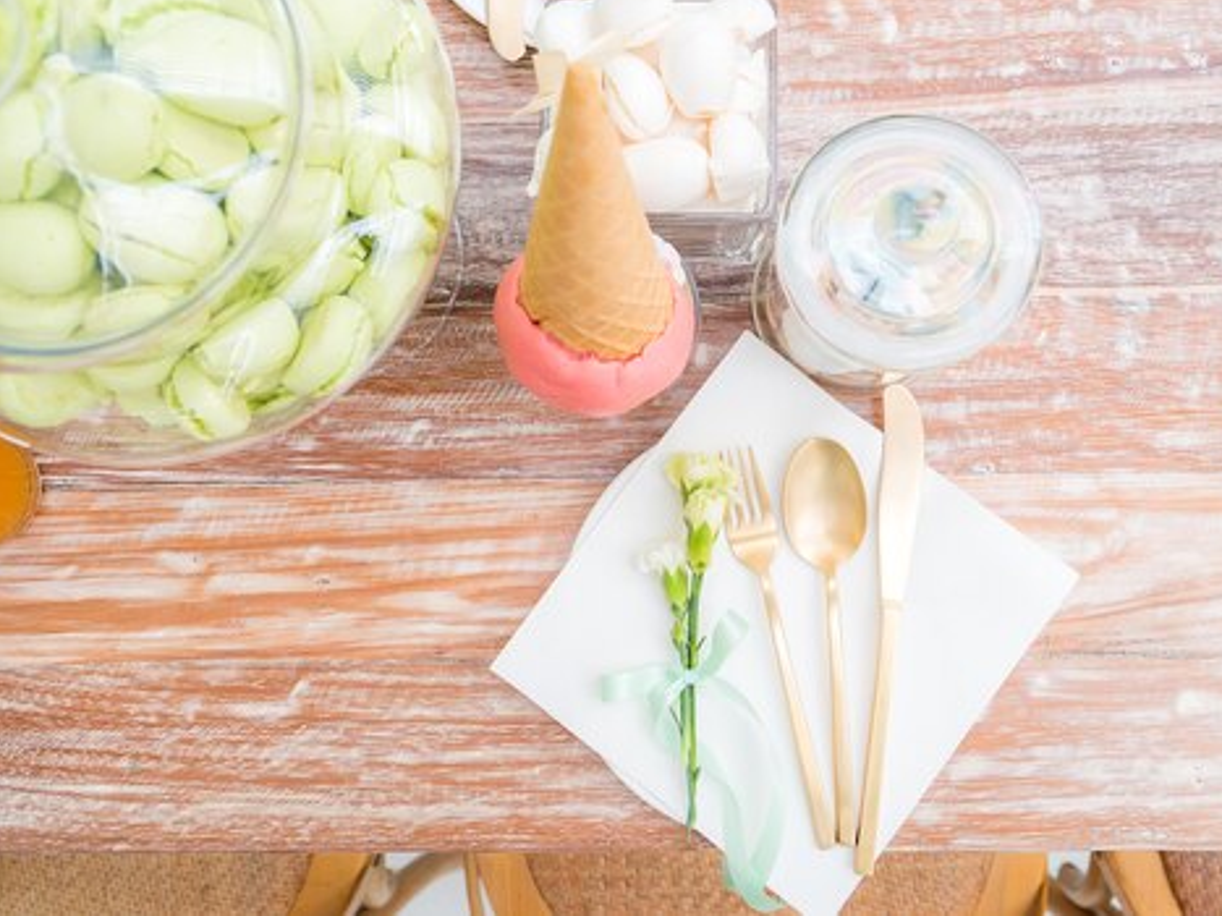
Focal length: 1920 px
- the gold fork at (760, 561) depth value (centimeters): 88.8
- depth of the clear glass container at (898, 252) (centimeters): 81.9
- the gold spoon at (828, 553) camera distance (centimeters): 89.0
